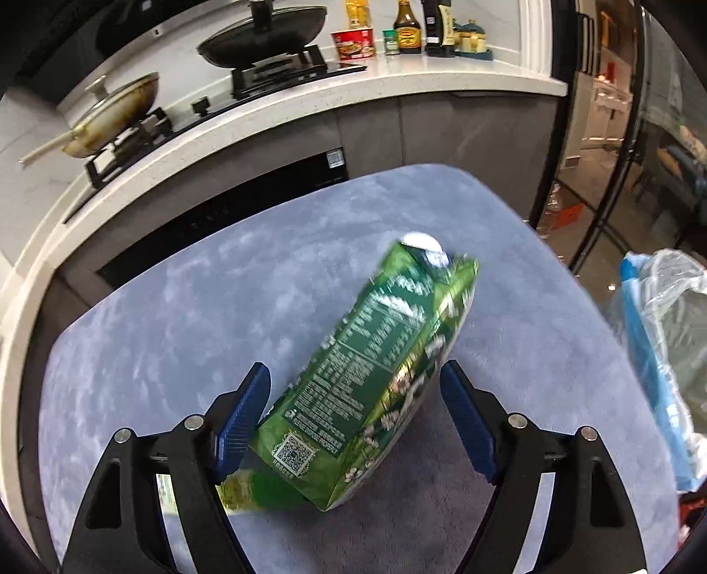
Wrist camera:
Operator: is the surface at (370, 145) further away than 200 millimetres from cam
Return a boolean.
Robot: True
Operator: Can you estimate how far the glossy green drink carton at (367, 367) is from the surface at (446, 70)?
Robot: 546 millimetres.
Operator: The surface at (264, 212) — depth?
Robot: 255 millimetres.
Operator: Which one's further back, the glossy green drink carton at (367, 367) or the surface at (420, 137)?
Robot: The surface at (420, 137).
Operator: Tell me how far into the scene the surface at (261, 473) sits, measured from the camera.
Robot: 107 millimetres.
